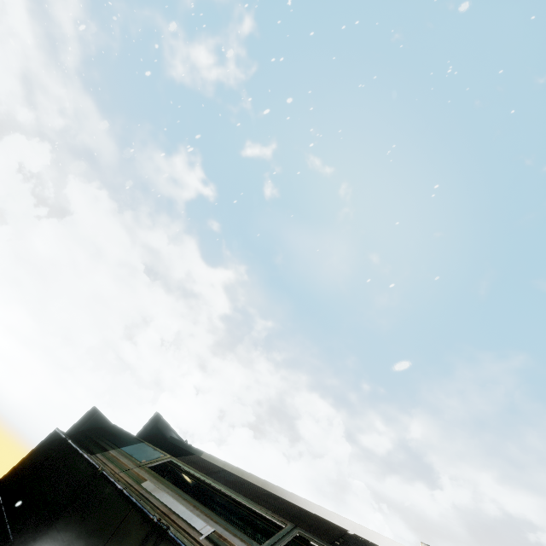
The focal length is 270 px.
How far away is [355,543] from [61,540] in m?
4.84

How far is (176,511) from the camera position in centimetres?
436

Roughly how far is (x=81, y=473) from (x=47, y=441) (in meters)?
2.76

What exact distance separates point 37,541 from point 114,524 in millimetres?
1685

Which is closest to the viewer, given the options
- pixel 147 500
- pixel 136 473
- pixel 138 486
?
pixel 147 500

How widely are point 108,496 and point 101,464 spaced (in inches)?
55.6

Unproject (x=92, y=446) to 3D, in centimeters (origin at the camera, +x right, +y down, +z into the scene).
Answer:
(-453, 436, 686)

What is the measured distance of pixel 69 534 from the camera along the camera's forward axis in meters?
4.38

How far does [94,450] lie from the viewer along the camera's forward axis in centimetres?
665

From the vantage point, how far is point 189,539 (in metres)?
3.76

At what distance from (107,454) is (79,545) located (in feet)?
8.22

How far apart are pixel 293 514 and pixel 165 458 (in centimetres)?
307

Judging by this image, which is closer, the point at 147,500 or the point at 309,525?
the point at 147,500

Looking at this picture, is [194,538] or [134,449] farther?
[134,449]

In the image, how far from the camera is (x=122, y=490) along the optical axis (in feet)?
15.3

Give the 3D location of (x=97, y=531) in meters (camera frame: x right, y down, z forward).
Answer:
(-2.69, 3.97, 4.18)

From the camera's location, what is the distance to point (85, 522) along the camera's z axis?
4.44m

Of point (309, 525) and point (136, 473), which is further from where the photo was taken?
point (136, 473)

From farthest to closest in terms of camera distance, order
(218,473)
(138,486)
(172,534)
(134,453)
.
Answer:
(218,473)
(134,453)
(138,486)
(172,534)

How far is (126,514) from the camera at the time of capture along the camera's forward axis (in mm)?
4219

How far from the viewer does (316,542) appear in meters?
3.78

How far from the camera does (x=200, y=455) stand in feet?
28.0

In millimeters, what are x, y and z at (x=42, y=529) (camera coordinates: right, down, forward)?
(-4002, 4446, 4734)
